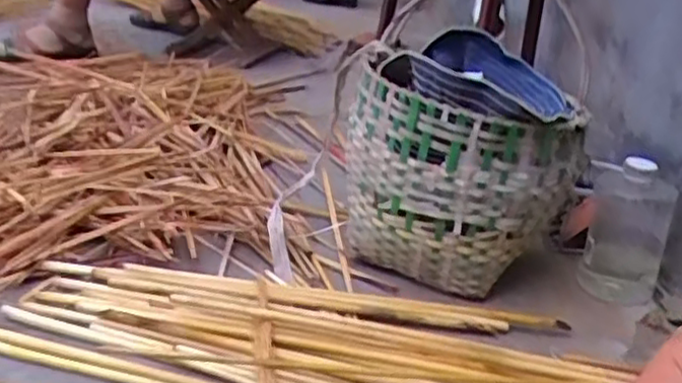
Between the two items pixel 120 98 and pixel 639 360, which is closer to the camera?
pixel 639 360

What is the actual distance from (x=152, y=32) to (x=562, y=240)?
157.4 cm

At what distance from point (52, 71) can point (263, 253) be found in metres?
0.870

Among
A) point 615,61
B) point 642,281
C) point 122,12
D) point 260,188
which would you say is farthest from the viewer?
point 122,12

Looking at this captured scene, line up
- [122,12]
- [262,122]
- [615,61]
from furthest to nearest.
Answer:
[122,12]
[262,122]
[615,61]

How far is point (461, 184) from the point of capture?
32.74 inches

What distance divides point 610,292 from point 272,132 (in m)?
0.691

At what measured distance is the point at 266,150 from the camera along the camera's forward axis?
127.8cm

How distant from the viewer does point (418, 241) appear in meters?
0.878

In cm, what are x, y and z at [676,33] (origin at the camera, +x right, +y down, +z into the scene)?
(47.6, -22.4, 102.1)

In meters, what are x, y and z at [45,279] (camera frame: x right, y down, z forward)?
(-0.342, 0.101, 0.833)

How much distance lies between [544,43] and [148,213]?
1036 mm

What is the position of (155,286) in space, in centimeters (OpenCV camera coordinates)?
(-21.2, 10.9, 82.5)

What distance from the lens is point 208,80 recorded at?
4.910ft

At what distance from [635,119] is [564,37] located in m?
0.510

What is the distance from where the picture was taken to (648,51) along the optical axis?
111.7 cm

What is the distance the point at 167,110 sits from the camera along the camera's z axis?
50.85 inches

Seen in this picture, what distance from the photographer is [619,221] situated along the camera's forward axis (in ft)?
3.199

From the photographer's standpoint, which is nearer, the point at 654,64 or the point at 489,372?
the point at 489,372

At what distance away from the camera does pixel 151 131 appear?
108.2 centimetres

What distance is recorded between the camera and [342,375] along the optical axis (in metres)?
0.717

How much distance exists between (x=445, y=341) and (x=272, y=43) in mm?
1540

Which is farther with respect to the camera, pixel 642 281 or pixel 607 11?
pixel 607 11
